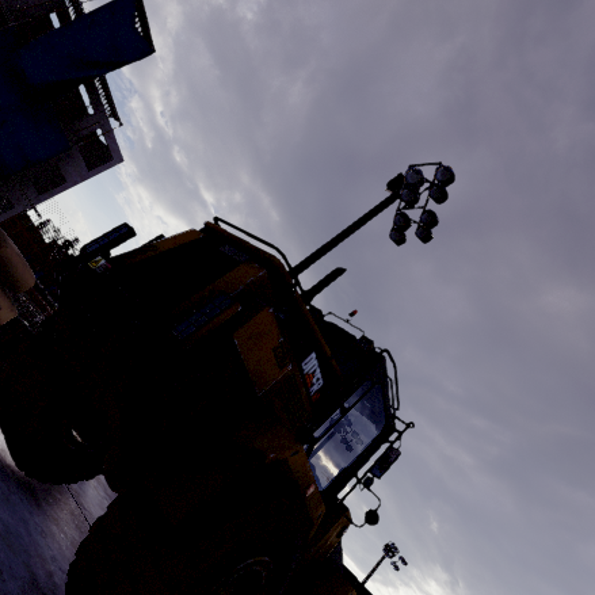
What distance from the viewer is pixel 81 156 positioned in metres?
35.0

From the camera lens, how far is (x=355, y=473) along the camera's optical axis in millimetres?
6626

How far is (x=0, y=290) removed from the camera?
109 inches

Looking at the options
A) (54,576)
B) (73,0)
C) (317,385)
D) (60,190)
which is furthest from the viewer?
(60,190)

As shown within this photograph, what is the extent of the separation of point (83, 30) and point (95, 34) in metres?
0.76

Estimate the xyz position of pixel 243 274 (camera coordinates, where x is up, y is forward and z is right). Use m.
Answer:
(0.21, 3.84, -0.48)

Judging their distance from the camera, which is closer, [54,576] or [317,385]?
[54,576]

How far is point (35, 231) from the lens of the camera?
3319 centimetres

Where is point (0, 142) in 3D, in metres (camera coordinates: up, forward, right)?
(9.54, 26.00, -18.23)

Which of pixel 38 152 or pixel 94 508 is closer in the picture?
pixel 94 508

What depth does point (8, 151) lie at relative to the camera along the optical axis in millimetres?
26625

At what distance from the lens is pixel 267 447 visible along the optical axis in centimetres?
351

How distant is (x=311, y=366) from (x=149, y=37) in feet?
104

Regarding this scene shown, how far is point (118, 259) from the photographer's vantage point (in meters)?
4.26

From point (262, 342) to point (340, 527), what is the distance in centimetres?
441

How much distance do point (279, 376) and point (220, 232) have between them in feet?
5.24

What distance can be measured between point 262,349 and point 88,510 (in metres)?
4.72

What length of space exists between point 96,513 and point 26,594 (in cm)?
392

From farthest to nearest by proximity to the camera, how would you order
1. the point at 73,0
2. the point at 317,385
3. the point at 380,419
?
1. the point at 73,0
2. the point at 380,419
3. the point at 317,385

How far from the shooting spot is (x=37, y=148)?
27719mm

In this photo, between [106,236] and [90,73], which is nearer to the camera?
[106,236]

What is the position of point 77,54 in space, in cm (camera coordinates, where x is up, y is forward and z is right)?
(1491, 2578, -1342)

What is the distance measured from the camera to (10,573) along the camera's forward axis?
3210 millimetres
